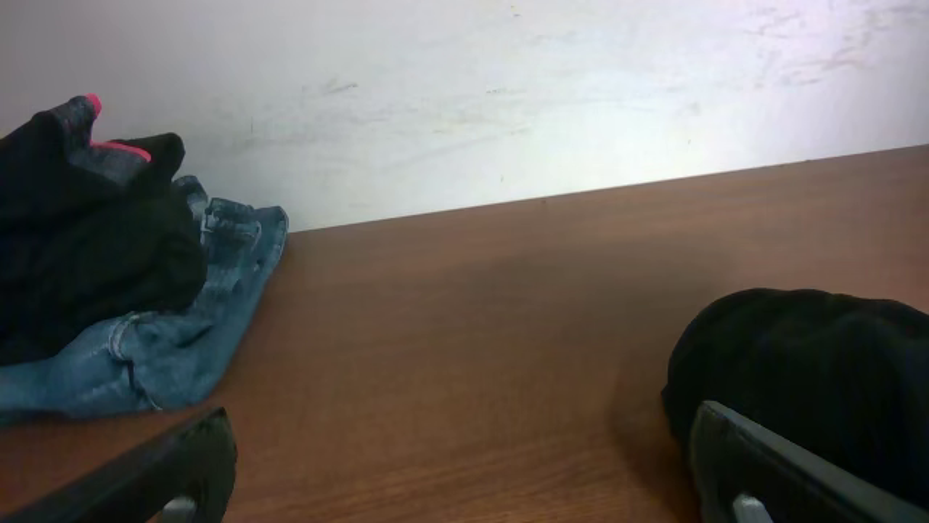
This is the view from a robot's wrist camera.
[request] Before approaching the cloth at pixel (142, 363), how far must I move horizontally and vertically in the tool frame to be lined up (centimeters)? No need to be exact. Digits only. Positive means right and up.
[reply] -22, -13
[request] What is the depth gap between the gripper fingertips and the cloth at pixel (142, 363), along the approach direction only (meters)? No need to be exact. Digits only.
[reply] 0.19
